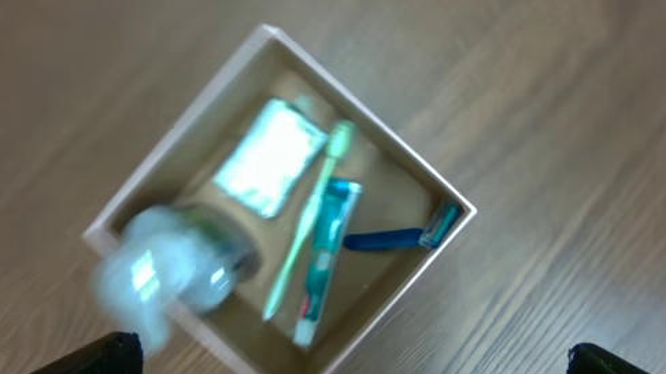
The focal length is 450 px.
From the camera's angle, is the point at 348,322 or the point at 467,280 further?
the point at 467,280

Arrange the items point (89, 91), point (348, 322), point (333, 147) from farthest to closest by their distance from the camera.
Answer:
point (89, 91)
point (333, 147)
point (348, 322)

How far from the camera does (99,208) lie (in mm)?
413

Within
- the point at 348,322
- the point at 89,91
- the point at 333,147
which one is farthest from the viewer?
the point at 89,91

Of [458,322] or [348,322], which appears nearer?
[348,322]

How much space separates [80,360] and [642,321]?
455mm

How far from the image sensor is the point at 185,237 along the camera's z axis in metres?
0.293

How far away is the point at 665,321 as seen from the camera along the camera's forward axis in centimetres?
38.3

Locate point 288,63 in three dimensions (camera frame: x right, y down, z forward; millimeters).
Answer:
(-36, -100, 368)

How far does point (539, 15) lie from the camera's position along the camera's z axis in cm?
39.2

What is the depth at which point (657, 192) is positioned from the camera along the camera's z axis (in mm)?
384

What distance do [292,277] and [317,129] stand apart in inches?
5.28

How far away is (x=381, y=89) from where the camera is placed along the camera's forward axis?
0.399 m

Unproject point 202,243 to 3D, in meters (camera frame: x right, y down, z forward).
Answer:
(-0.088, 0.038, 0.301)

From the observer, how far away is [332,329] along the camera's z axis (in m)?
0.396

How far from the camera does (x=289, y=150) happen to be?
376mm

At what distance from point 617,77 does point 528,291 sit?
0.207 metres

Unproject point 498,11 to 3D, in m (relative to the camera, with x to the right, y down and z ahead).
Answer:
(0.147, -0.156, 0.394)

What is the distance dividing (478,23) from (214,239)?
0.957 ft

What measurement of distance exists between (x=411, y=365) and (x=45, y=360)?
33.8cm

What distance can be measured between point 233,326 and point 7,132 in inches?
11.12

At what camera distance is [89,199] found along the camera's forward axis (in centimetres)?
41.4
